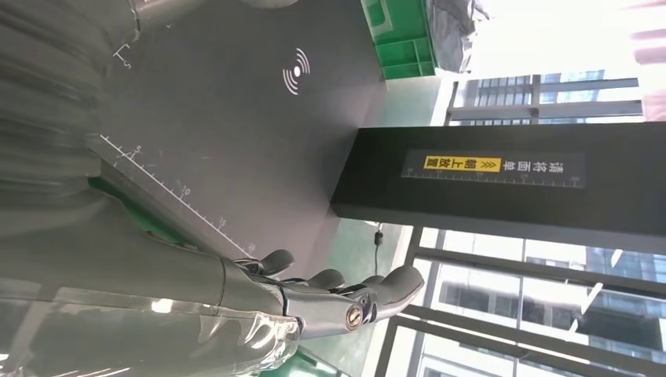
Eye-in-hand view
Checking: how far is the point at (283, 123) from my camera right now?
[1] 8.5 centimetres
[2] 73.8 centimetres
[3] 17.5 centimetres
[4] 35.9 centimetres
[4]
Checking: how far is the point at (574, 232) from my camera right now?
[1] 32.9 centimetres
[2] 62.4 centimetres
[1]
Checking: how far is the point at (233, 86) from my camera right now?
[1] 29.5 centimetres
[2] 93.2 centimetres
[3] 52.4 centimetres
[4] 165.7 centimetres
[1]
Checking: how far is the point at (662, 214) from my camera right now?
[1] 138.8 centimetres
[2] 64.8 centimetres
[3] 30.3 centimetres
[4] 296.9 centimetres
[3]
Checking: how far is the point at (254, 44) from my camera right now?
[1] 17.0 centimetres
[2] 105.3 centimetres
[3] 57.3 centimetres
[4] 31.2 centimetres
[4]
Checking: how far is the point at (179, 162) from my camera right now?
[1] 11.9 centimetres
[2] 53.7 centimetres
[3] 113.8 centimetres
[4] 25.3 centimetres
[4]
